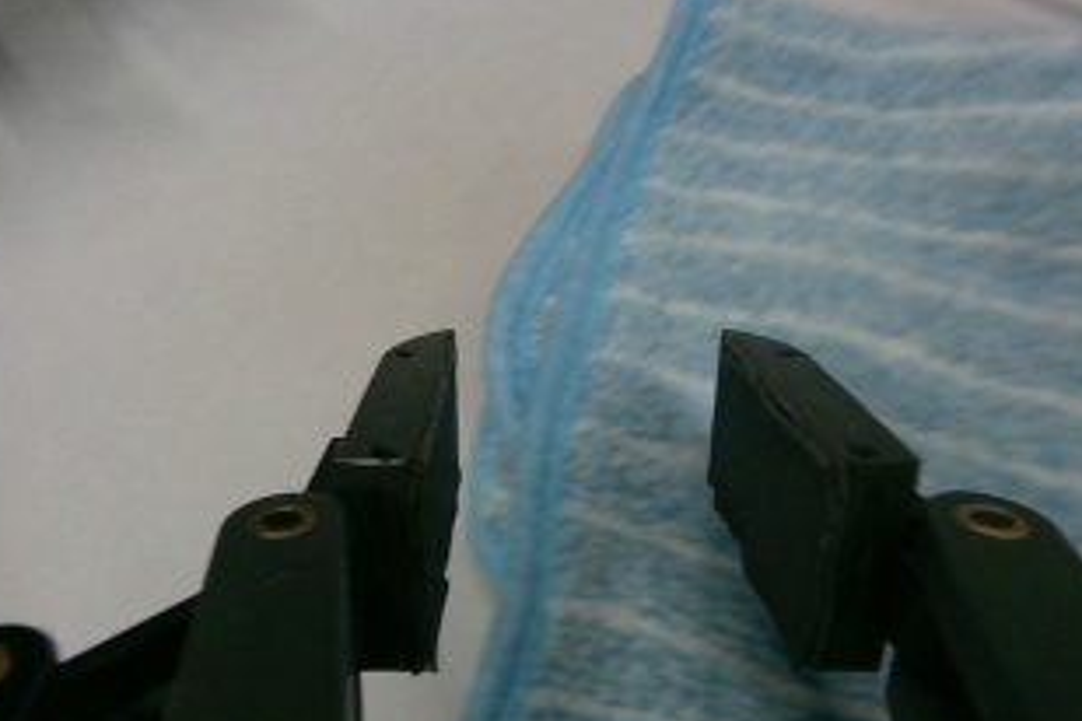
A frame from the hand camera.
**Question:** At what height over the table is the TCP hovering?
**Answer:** About 4.2 centimetres

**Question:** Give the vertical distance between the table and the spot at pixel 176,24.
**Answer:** About 0.0 centimetres

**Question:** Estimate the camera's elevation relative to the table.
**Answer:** About 14.2 centimetres

